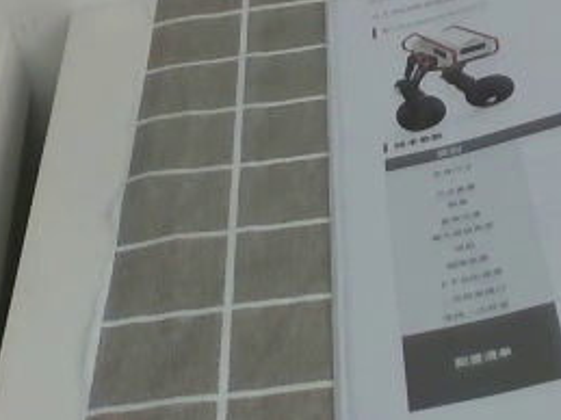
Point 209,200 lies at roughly 46cm from the camera.
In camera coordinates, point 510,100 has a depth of 47cm.
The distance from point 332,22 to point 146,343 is 20cm.
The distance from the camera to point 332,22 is 55cm.
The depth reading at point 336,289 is 41cm.
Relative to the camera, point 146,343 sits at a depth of 40cm.
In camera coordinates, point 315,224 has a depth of 44cm.
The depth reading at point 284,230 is 44cm.
